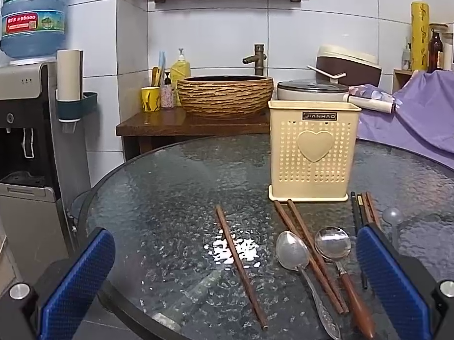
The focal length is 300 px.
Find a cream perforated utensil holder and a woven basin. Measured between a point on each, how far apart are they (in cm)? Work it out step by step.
Cream perforated utensil holder: pixel (312, 136), depth ~ 44.8 cm
Woven basin: pixel (216, 97), depth ~ 105.7 cm
Offset in the image plane ~ 23.7 cm
Depth offset = 105.7 - 44.8 = 60.9 cm
Total distance = sqrt(offset in the image plane**2 + depth offset**2) = sqrt(23.7**2 + 60.9**2) = 65.3 cm
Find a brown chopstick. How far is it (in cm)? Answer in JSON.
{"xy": [219, 212], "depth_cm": 45.1}
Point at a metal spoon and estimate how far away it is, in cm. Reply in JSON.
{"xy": [292, 254], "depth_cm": 32.4}
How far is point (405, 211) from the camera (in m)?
0.429
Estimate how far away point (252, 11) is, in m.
1.381
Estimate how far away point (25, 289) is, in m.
0.066
